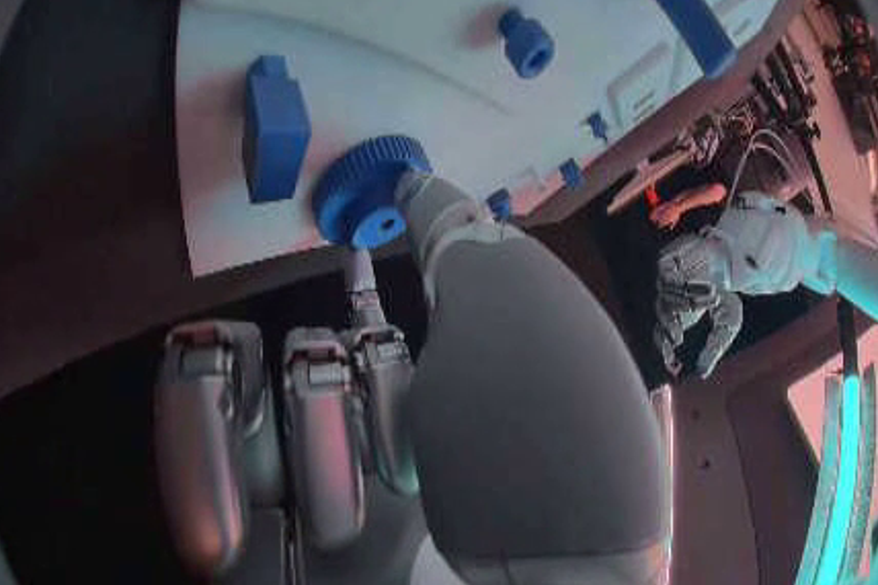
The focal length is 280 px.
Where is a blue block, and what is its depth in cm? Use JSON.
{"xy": [277, 122], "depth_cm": 4.9}
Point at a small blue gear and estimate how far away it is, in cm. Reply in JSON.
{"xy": [355, 179], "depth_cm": 10.2}
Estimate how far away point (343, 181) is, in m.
0.10
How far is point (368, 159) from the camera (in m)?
0.10
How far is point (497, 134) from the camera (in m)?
0.15
